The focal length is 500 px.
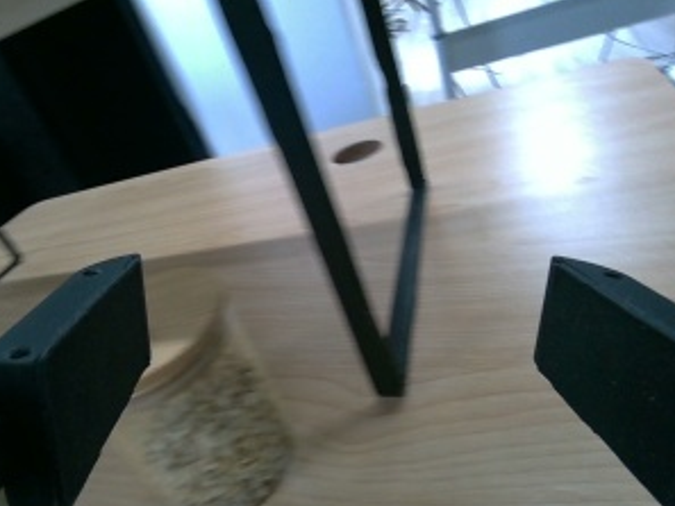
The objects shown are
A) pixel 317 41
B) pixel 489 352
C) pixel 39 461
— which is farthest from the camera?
pixel 317 41

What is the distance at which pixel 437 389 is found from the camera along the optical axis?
0.724 feet

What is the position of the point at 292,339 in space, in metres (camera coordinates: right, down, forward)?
(-0.026, 0.048, 0.276)

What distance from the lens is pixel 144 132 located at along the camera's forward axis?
5.511 feet

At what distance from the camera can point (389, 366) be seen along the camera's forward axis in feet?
0.679

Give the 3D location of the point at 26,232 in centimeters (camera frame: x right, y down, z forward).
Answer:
(-39.8, -2.6, 59.8)

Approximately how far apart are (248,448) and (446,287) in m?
0.140

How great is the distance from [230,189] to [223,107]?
1.560m

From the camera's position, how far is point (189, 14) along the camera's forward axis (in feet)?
5.692

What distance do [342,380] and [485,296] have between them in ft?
0.281

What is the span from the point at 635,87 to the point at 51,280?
1.749 feet

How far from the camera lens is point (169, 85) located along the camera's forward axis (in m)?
1.818

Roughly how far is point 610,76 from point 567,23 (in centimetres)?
145.7

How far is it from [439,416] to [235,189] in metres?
0.343

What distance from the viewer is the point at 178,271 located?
0.202 m

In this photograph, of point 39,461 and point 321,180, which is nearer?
point 39,461

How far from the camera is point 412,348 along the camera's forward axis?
244 mm

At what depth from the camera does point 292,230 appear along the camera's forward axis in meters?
0.384

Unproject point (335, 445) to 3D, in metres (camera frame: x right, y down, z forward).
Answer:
(-0.001, 0.082, 0.210)

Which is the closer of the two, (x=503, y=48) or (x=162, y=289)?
(x=162, y=289)

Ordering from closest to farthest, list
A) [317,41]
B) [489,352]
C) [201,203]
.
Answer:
[489,352], [201,203], [317,41]

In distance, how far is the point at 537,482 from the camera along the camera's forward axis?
0.176 m

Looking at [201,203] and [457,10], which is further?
[457,10]
